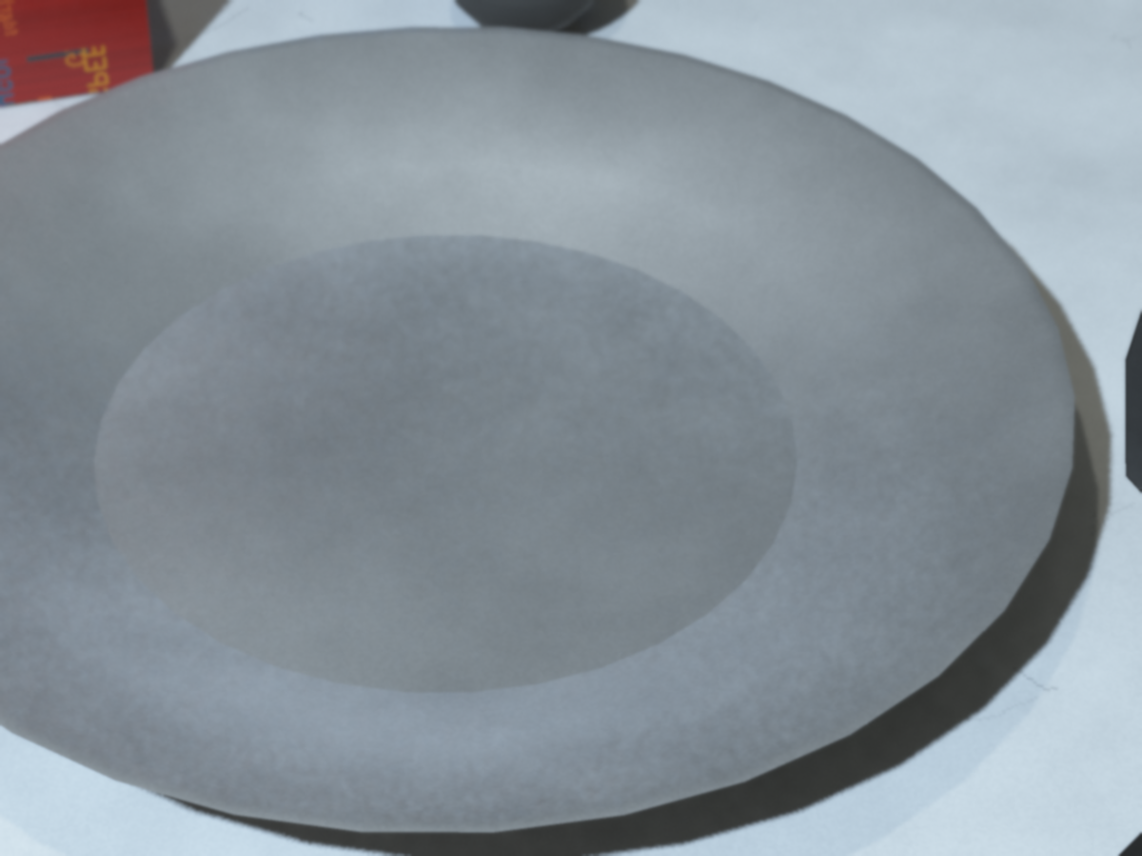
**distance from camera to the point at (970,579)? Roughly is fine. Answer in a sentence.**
The camera is 18 in from the point at (970,579).

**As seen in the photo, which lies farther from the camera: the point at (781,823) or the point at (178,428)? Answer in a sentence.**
I'd go with the point at (178,428).

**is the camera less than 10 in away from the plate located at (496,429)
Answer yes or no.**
no

